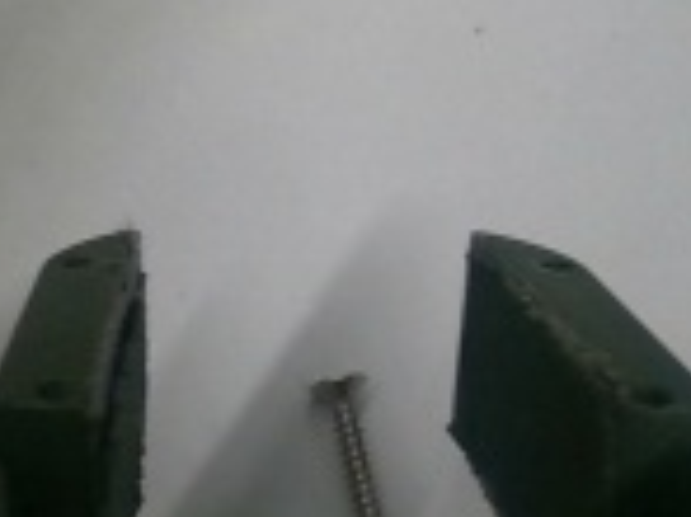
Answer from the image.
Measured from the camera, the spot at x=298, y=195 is 136 mm away.
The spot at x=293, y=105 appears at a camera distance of 141 mm.
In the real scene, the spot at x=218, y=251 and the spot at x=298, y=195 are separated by 14 mm, point to point.
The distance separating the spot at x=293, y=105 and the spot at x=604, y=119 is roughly 44 mm.
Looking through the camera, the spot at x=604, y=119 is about 150 mm away.
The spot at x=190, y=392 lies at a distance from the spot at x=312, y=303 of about 19 mm.
